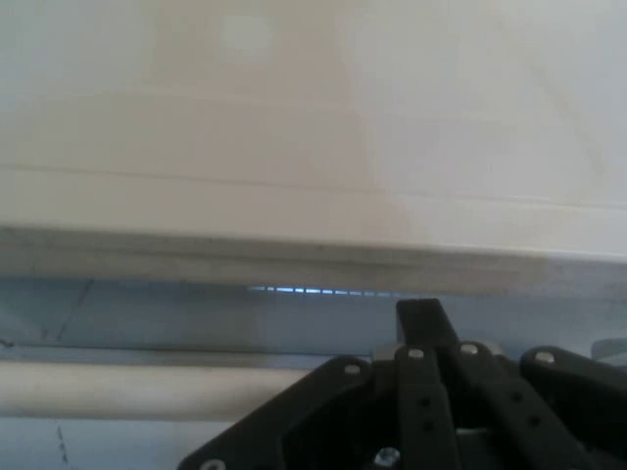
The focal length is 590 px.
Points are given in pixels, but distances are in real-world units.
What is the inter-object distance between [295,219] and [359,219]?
1.9cm

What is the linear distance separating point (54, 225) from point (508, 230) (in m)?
0.133

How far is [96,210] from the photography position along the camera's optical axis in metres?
0.167

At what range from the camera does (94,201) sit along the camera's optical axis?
0.549 feet

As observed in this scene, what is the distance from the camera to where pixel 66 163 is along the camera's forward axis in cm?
17.1

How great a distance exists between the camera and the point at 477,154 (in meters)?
0.192

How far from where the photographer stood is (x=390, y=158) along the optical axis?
7.37 inches

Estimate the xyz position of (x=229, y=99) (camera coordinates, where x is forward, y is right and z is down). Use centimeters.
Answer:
(18.8, -2.7, -4.3)

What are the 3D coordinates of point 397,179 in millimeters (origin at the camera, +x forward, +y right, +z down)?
(184, 26, -17)

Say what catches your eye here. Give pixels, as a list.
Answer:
- white door handle (148, 390)

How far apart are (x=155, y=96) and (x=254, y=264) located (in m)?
0.061

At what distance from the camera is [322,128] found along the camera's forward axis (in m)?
0.188

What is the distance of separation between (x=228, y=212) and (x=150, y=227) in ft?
0.073

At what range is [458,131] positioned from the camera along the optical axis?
19.5cm

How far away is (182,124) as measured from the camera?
0.596 feet
